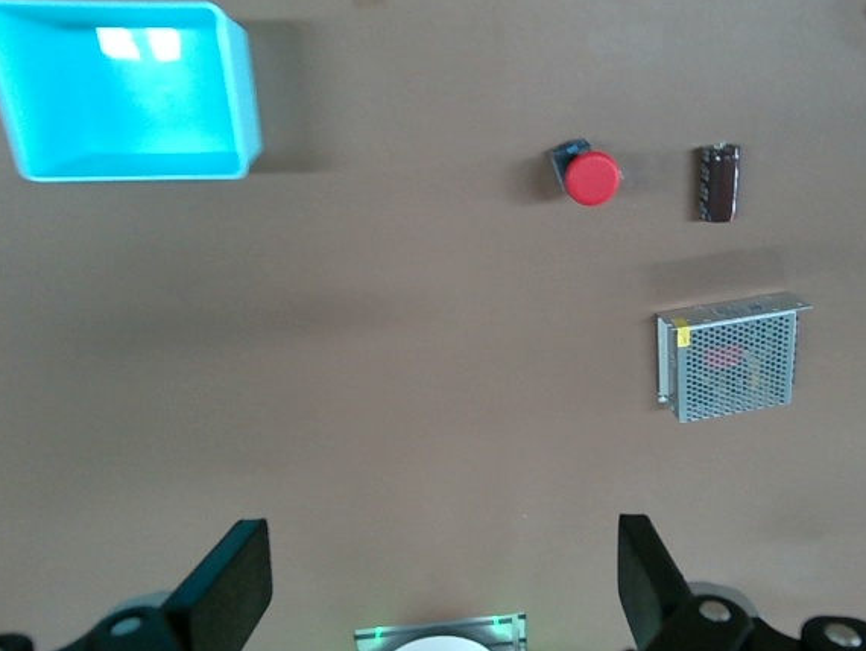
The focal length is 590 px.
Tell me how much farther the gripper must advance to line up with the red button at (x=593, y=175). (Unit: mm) about 263 mm
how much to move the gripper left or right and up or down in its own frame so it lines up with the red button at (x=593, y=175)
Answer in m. right 0.086 m, up 0.133 m
